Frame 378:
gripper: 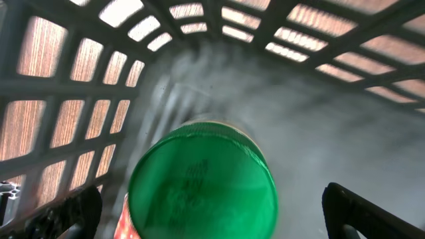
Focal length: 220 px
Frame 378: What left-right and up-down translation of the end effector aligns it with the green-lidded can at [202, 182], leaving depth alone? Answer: left 0.004 metres, then up 0.008 metres
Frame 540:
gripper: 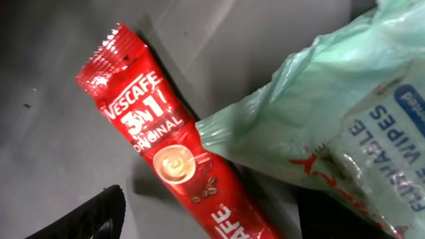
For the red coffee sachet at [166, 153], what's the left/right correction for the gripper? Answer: left 0.018 metres
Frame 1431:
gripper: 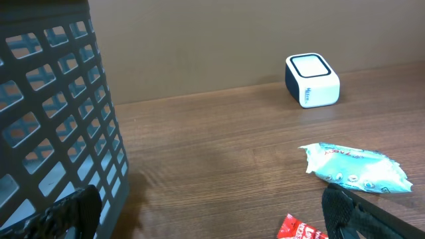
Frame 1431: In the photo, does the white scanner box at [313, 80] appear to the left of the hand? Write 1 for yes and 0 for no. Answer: 0
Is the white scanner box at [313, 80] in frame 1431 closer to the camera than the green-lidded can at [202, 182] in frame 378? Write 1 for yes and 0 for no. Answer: 0
